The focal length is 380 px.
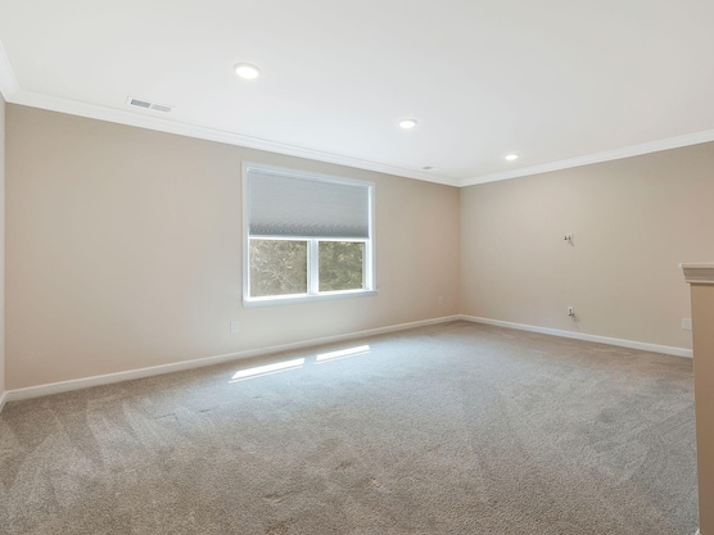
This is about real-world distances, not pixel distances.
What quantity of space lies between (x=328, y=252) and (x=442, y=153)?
6.39 feet

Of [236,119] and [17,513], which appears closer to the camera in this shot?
[17,513]

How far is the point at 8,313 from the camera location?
118 inches

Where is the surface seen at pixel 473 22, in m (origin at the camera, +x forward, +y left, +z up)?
(2.10, -0.65, 1.37)

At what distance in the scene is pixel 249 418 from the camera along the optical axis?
2.70 metres

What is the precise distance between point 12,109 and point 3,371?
2.07 m

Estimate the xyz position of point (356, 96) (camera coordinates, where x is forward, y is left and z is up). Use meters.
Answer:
(3.07, 0.00, 1.39)

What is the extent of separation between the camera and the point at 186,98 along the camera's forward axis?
10.2ft

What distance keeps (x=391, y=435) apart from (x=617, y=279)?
3923 millimetres

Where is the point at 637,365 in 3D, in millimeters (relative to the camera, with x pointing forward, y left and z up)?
(3897, -2933, -1020)

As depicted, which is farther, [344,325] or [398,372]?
[344,325]

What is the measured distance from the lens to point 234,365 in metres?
3.98

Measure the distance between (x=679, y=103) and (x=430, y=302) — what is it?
3898mm

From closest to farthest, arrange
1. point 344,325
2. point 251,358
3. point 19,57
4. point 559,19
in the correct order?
1. point 559,19
2. point 19,57
3. point 251,358
4. point 344,325

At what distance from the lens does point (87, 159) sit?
10.9ft

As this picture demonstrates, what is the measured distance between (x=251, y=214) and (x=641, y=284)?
15.5ft

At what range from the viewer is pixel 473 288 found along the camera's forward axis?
21.0 feet

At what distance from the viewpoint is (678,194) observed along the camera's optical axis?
13.8ft

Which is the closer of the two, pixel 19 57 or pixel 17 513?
pixel 17 513

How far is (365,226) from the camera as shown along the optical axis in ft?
17.7

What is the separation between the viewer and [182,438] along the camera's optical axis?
2.41 metres

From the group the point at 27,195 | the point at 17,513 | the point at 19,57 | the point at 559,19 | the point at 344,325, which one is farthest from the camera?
the point at 344,325

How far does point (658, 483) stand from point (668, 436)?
0.66m
